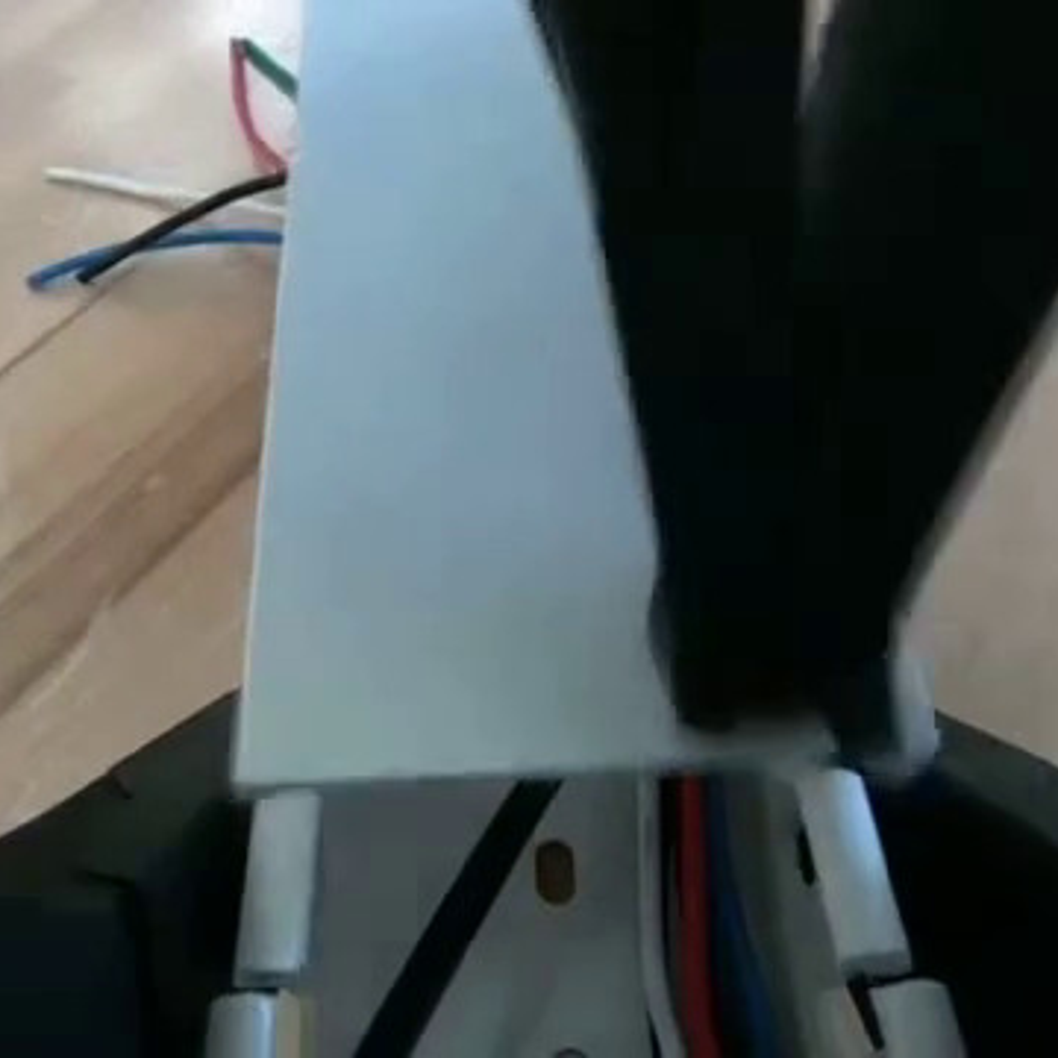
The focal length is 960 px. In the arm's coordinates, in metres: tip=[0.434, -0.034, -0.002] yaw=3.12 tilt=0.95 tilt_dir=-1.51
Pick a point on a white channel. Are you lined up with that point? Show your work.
White channel: pixel (439, 442)
Where the gripper would land if lowered straight down: (560, 698)
Error right in the image ~ -0.008 m
Error up in the image ~ 0.010 m
Image right, in the arm's axes = (cos(yaw), sin(yaw)) = (cos(3.12), sin(3.12)) = (-1.000, 0.022)
Image up, in the arm's axes = (-sin(yaw), cos(yaw)) = (-0.022, -1.000)
Move = error right * image right + error up * image up = -0.008 * (-1.000, 0.022) + 0.010 * (-0.022, -1.000) = (0.008, -0.010) m
Goal = tip + move = (0.434, -0.034) + (0.008, -0.010) = (0.442, -0.044) m
Distance to move = sqrt(0.008**2 + (-0.010)**2) = 0.013 m
Lined up (within 0.02 m)? 0.013 < 0.02, so yes
